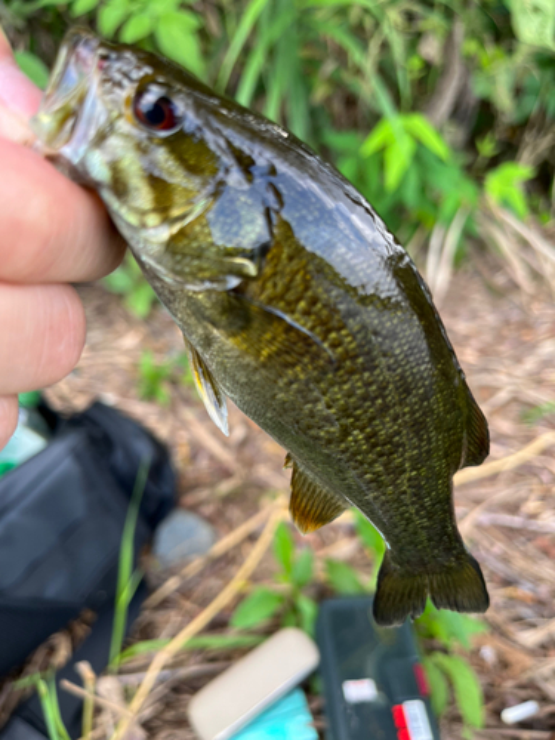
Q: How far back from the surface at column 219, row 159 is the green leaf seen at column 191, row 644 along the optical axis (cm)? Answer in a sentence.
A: In this image, the green leaf seen at column 191, row 644 is behind the surface at column 219, row 159 by roughly 14.5 cm.
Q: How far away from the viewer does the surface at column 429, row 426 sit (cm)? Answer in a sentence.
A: The z-distance from the camera to the surface at column 429, row 426 is 20.3 cm.
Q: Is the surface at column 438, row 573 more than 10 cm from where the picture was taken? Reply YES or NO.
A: YES
